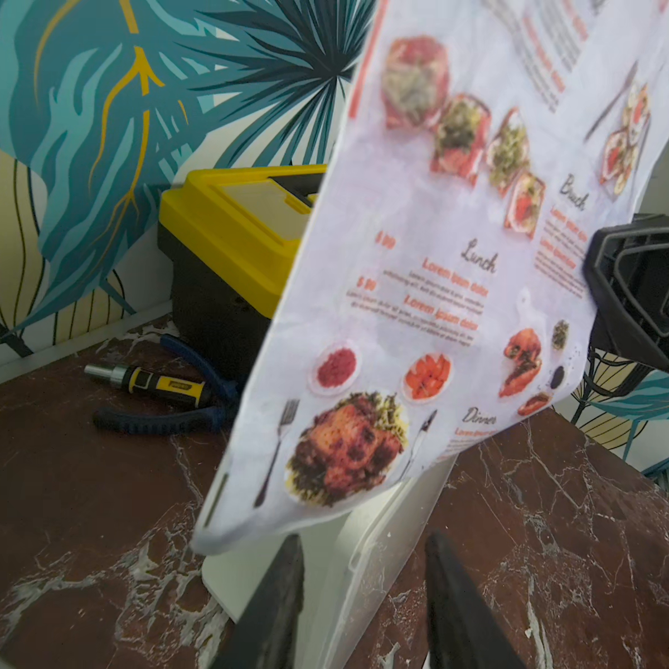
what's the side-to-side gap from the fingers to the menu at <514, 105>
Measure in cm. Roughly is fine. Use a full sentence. The sideways correction needed to align the end effector with the menu at <514, 105> is 4 centimeters to the right.
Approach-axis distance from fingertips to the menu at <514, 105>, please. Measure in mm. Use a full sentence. In the pointing direction, the distance still to close between the jaws and the menu at <514, 105> is 46 millimeters.
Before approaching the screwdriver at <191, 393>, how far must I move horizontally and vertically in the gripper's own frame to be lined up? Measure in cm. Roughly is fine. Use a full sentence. To line the gripper up with the screwdriver at <191, 393> in its own frame, it should move 17 centimeters to the left and 13 centimeters down.
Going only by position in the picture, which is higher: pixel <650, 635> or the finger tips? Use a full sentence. The finger tips are higher in the picture.
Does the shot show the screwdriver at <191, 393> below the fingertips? No.
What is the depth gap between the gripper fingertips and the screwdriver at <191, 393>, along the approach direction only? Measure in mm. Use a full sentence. Along where the gripper points, the separation between its tips and the screwdriver at <191, 393> is 244 millimeters.
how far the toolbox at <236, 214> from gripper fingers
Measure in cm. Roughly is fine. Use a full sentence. Right now, the toolbox at <236, 214> is 30 centimeters from the gripper tips.
